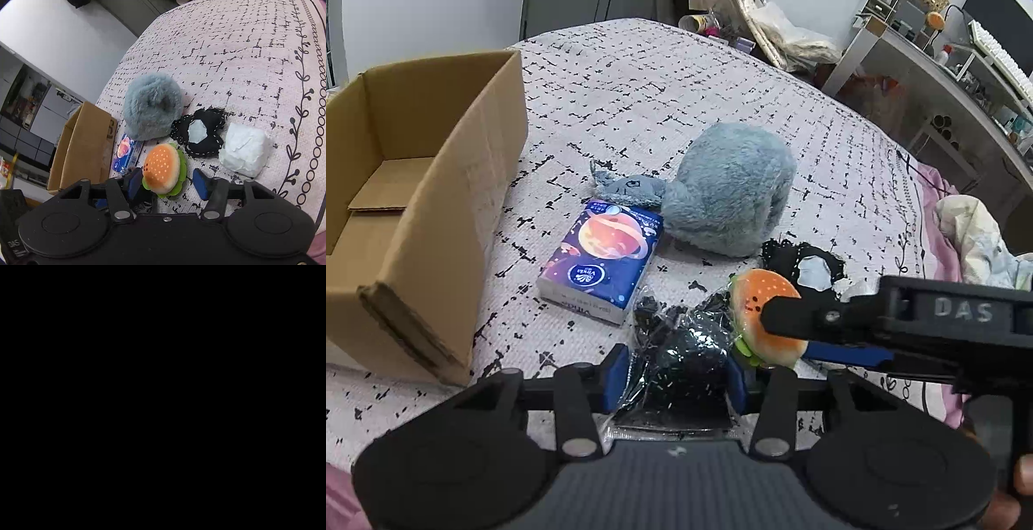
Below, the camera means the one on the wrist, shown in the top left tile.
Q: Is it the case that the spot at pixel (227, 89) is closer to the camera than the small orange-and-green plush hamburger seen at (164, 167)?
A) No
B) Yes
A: A
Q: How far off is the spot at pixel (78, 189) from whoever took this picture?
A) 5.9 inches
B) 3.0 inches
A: B
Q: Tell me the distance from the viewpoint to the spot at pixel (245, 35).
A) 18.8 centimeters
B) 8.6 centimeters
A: A
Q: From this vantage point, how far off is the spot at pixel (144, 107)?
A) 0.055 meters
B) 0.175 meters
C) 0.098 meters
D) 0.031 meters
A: B
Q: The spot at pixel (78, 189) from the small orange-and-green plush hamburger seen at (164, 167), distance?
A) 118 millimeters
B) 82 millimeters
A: B
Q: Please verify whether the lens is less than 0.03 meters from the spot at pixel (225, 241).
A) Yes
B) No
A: B
